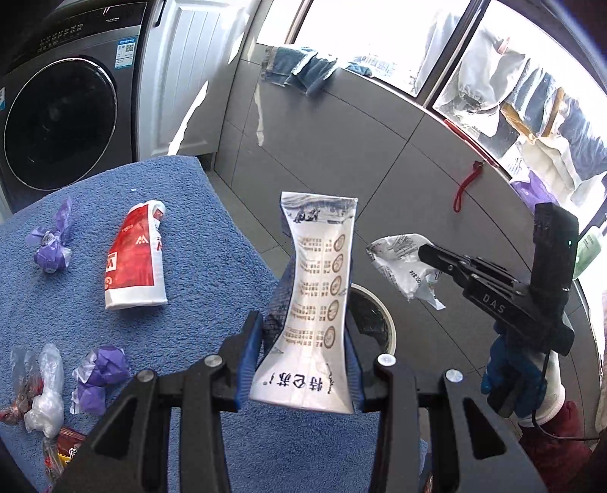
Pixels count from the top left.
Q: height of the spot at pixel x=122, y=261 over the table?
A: 0.033 metres.
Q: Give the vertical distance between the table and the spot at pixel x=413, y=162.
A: 0.091 metres.
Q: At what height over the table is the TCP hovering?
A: 0.104 metres.
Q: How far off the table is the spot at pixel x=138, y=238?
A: 0.037 metres.
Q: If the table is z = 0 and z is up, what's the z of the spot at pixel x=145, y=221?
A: 0.039 metres.
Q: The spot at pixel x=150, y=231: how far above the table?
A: 0.037 metres.
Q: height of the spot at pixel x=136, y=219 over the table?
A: 0.037 metres.
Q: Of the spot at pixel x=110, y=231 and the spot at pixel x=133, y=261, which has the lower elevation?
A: The spot at pixel x=110, y=231.
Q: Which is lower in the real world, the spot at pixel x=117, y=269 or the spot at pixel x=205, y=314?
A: The spot at pixel x=205, y=314.
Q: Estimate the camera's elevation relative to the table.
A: 0.222 metres.
